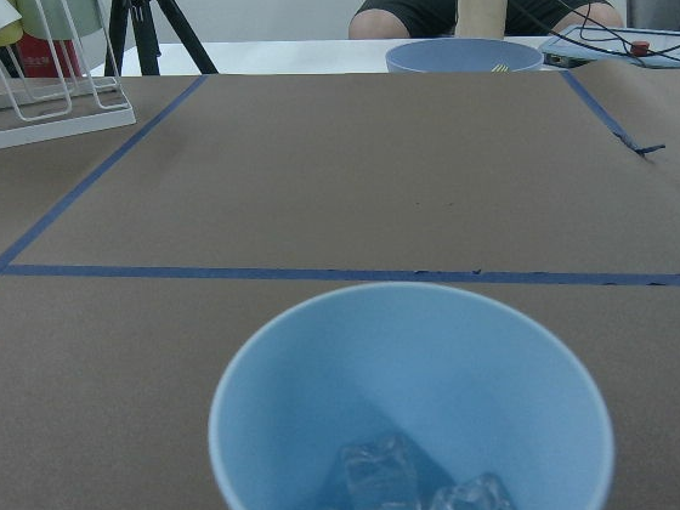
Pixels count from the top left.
**What's the camera-distance offset of point (102, 135) beyond point (356, 457)?**
around 13.6 inches

**What is the direct line distance between point (294, 441) and point (412, 338)?**
around 1.6 inches

**Depth check: is point (412, 338) in front of point (341, 68) from the camera's point of view? Yes or no?**
yes

**From the camera, how far is point (536, 225)?**
around 13.3 inches

**How distant is point (412, 480) from point (102, 135)?**
around 17.6 inches

